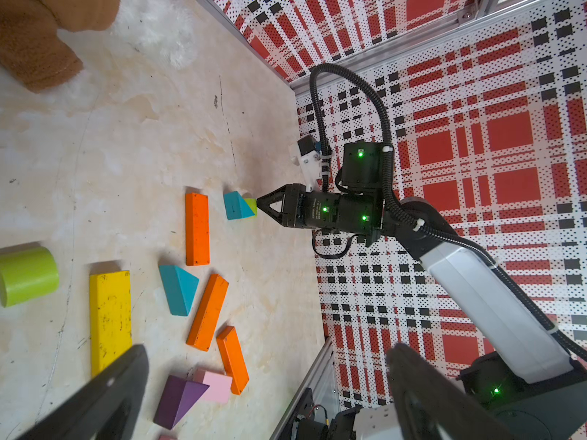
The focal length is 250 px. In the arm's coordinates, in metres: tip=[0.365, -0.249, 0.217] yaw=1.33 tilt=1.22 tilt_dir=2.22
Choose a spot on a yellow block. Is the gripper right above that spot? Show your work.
Yellow block: at (110, 286)
Going straight down, the gripper lands at: (46, 336)
Offset right in the image ~ 0.032 m
Offset up in the image ~ 0.038 m
Image right, in the arm's axes = (cos(yaw), sin(yaw)) = (cos(1.33), sin(1.33)) = (0.238, 0.971)
Image up, in the arm's axes = (-sin(yaw), cos(yaw)) = (-0.971, 0.238)
Move = offset right * image right + offset up * image up = 0.032 * (0.238, 0.971) + 0.038 * (-0.971, 0.238) = (-0.029, 0.040) m
New position = tip + move = (0.365, -0.249) + (-0.029, 0.040) = (0.336, -0.209) m
Distance to move = sqrt((-0.029)**2 + 0.040**2) = 0.049 m
Lined up (within 0.02 m)? 0.049 >= 0.02, so no
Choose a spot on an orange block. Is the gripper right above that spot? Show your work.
Orange block: at (203, 327)
Going straight down, the gripper lands at: (46, 336)
Offset right in the image ~ 0.157 m
Offset up in the image ~ 0.001 m
Image right, in the arm's axes = (cos(yaw), sin(yaw)) = (cos(1.33), sin(1.33)) = (0.238, 0.971)
Image up, in the arm's axes = (-sin(yaw), cos(yaw)) = (-0.971, 0.238)
Move = offset right * image right + offset up * image up = 0.157 * (0.238, 0.971) + 0.001 * (-0.971, 0.238) = (0.036, 0.153) m
New position = tip + move = (0.365, -0.249) + (0.036, 0.153) = (0.401, -0.096) m
Distance to move = sqrt(0.036**2 + 0.153**2) = 0.157 m
Lined up (within 0.02 m)? 0.157 >= 0.02, so no
